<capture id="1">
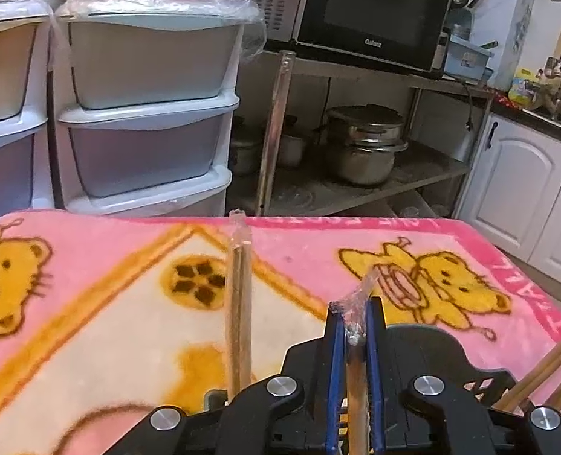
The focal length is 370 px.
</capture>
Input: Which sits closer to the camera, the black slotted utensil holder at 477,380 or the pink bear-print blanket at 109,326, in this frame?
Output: The black slotted utensil holder.
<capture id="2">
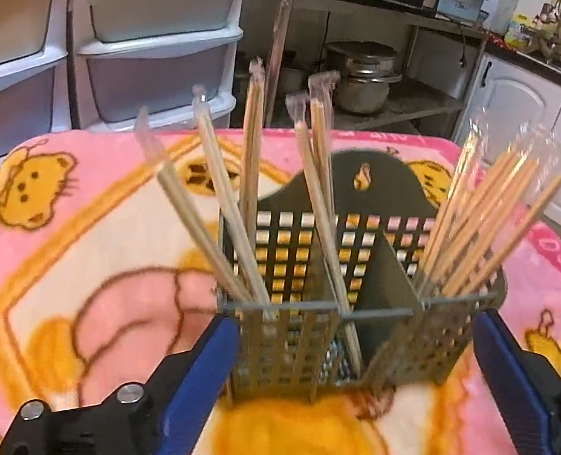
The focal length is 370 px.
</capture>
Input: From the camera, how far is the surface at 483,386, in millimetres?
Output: ~263mm.
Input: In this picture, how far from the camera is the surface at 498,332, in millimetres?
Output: ~92mm.
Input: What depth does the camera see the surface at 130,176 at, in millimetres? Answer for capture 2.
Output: ~456mm.
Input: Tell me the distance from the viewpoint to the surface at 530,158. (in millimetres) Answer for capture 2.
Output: ~196mm.
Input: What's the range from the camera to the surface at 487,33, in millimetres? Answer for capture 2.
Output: ~1276mm.
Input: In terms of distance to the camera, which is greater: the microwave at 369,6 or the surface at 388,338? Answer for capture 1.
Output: The microwave at 369,6.
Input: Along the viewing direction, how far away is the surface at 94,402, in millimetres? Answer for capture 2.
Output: ~229mm.
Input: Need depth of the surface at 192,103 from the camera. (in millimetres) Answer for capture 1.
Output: ~612mm.
